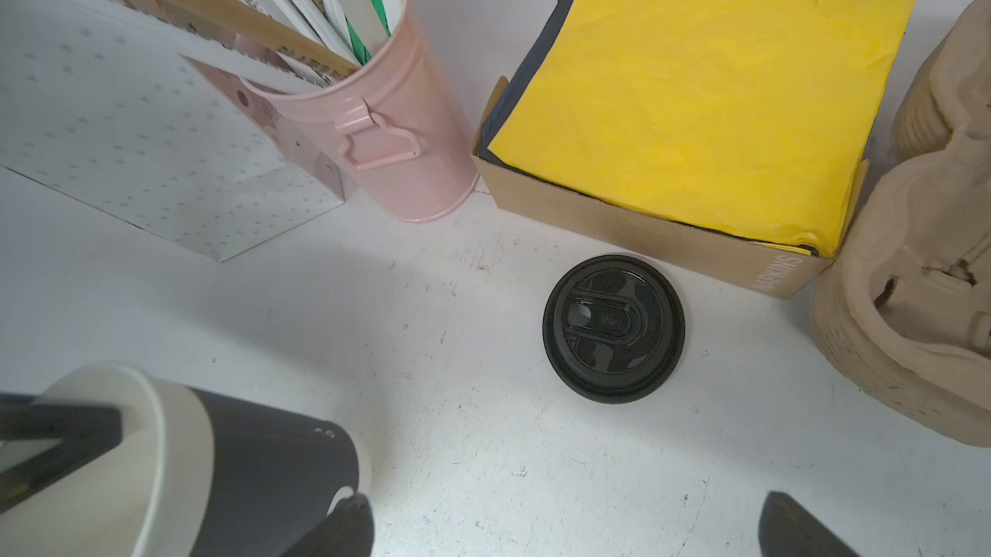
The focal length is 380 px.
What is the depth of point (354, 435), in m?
0.25
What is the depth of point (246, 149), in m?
0.23
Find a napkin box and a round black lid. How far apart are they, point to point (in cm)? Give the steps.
Napkin box: at (653, 233), depth: about 22.7 cm
Round black lid: at (614, 329), depth: about 23.1 cm
Difference across the image: about 5.8 cm
Depth difference = 23.1 - 22.7 = 0.4 cm
Distance = sqrt(difference across the image^2 + depth difference^2) = sqrt(5.8^2 + 0.4^2) = 5.8 cm
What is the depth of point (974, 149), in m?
0.17
